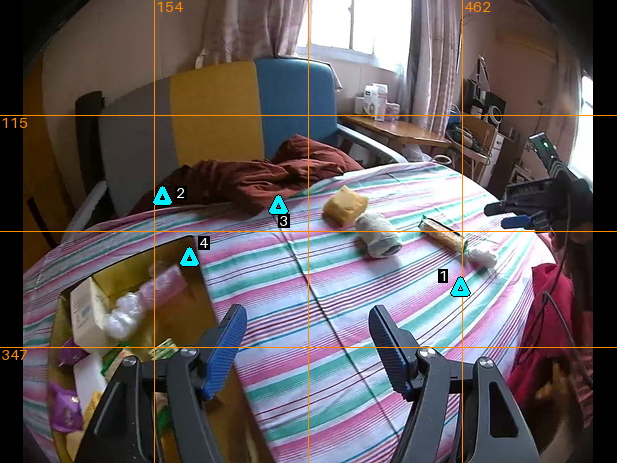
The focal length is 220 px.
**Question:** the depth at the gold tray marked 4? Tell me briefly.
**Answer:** About 0.270 metres from the camera.

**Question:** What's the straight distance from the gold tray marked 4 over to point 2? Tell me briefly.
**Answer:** It's about 0.373 metres.

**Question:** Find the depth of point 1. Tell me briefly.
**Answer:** Estimated at 0.278 metres.

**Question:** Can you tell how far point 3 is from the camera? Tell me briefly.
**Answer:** That's 0.410 metres.

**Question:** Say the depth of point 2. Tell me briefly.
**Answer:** About 0.501 metres.

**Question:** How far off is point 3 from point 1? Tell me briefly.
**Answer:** It's about 0.352 metres.

